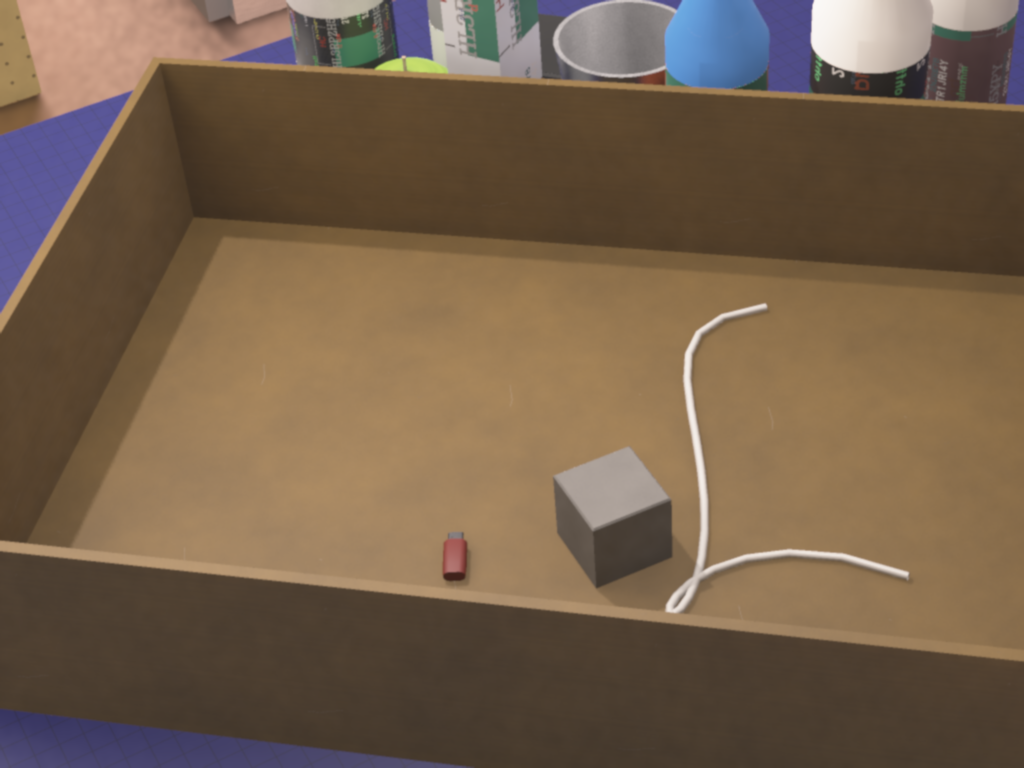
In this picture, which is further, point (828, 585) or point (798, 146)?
point (798, 146)

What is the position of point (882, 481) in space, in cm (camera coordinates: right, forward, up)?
(19.8, 103.8, -5.2)

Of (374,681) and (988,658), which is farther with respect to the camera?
(374,681)

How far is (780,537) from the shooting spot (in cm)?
101.3

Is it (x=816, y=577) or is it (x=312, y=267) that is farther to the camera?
(x=312, y=267)

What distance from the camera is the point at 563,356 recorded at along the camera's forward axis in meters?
1.129

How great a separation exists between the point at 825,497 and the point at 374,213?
0.356 meters

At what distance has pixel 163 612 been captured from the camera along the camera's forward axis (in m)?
0.888

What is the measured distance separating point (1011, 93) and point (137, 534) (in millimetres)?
652

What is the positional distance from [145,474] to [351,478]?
0.116m

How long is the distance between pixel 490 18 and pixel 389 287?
17.4 centimetres

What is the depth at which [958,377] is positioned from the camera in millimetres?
1094

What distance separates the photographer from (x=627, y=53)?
126.9cm

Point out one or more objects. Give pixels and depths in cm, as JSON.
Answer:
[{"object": "plug", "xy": [455, 557], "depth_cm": 100.8}]

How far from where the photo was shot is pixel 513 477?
1059 mm

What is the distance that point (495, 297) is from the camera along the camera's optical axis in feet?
3.848

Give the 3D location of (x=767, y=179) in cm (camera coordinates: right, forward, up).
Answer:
(15.0, 114.4, 12.0)

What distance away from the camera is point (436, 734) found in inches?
35.81
